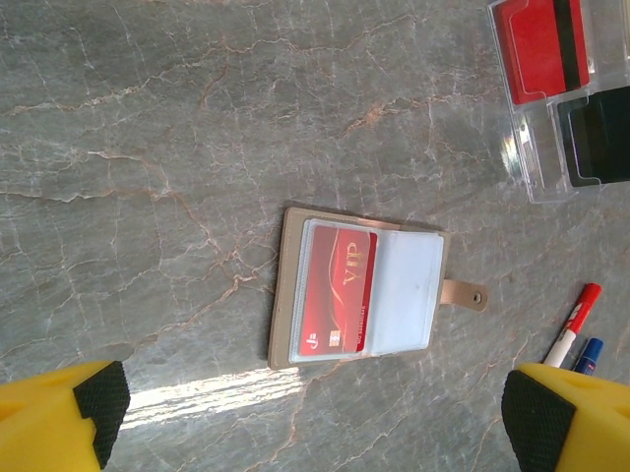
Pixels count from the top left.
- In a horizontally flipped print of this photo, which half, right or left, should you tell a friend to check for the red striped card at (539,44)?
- Left.
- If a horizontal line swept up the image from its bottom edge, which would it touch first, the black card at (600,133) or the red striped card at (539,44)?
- The black card.
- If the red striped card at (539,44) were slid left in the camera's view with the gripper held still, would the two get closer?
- Yes.
